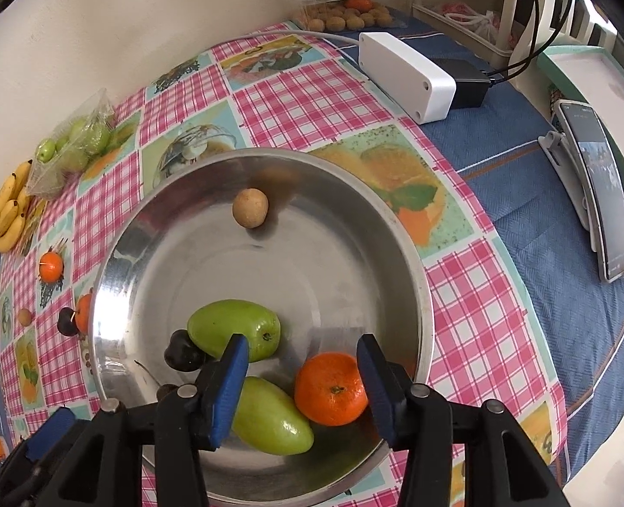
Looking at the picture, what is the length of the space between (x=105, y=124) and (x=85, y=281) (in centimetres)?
22.6

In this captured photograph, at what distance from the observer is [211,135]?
0.751ft

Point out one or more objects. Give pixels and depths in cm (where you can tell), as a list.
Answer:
- stand (566,174)
- white box (406,76): 17.8 cm
- small brown fruit (250,207): 16.8 cm
- steel bowl (302,260): 17.1 cm

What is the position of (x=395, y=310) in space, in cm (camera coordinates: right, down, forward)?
(4.6, 3.0, 13.8)

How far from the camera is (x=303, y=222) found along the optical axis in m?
0.178

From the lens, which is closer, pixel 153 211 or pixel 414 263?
pixel 414 263

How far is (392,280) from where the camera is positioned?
141mm

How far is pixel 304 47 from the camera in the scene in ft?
0.867

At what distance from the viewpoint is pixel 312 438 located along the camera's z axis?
0.383 feet

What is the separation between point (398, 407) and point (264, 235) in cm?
14.2

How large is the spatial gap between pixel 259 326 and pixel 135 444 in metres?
0.085

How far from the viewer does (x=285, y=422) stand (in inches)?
4.39

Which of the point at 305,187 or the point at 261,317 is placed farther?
the point at 305,187

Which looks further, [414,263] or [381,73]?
[381,73]

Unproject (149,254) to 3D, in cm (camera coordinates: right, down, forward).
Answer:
(-13.0, -0.1, 18.5)

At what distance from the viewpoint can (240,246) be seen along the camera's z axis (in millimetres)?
183

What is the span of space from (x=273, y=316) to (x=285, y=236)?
0.199ft

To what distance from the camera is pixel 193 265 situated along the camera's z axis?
18.4 centimetres
